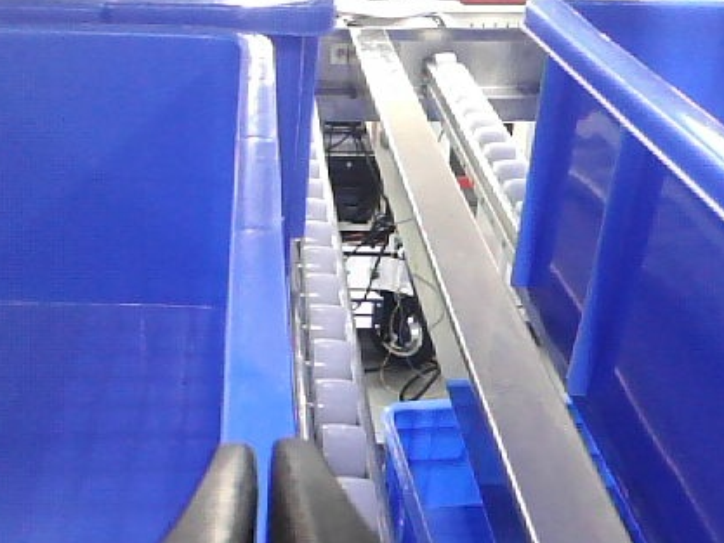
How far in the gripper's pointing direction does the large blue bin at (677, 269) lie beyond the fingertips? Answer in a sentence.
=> The approach depth from the fingertips to the large blue bin at (677, 269) is about 8.1 inches.
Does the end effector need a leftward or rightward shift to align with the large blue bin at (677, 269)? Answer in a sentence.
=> Relative to the gripper, the large blue bin at (677, 269) is on the right.
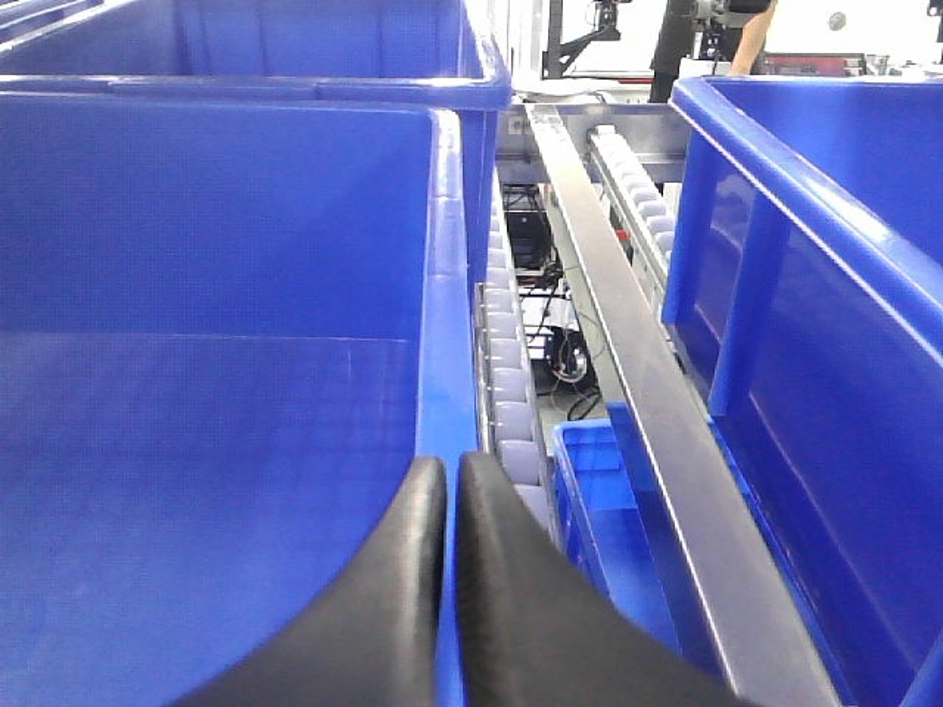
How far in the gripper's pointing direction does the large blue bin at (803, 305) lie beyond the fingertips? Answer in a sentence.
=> The approach depth from the fingertips to the large blue bin at (803, 305) is about 8.1 inches.
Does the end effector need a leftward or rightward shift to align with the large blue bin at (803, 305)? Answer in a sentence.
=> Relative to the gripper, the large blue bin at (803, 305) is on the right.
